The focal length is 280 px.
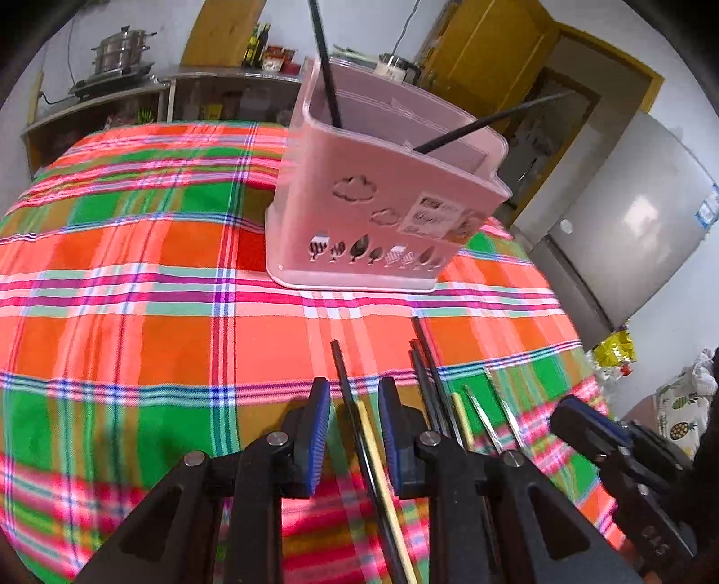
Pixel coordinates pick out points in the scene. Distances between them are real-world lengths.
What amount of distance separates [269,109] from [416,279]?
146.0 centimetres

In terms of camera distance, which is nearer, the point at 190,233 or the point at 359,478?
the point at 359,478

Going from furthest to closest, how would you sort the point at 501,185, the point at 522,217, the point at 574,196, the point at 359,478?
the point at 522,217, the point at 574,196, the point at 501,185, the point at 359,478

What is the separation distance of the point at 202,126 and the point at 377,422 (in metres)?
0.479

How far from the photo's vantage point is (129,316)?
0.123 m

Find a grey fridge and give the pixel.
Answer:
[637, 224]

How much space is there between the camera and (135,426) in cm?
9.6

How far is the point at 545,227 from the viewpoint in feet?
7.382

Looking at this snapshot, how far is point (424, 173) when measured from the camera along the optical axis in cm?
13.2

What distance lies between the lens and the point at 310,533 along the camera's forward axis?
3.95 inches

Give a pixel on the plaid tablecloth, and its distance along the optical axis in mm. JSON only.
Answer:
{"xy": [134, 292], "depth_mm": 131}

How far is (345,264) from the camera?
0.187 m

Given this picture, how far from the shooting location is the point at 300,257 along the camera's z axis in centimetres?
17.2

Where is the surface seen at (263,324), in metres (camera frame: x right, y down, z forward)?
(-0.055, 0.006, 0.158)

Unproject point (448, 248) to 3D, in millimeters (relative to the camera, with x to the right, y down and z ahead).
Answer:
(69, -50, 197)

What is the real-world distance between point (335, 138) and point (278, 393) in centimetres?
12.9

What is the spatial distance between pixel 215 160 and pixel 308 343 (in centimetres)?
22.5

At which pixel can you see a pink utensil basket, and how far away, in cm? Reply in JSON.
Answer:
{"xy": [369, 210], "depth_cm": 15.0}

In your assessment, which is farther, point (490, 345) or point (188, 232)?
point (490, 345)

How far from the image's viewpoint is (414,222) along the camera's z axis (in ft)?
0.542
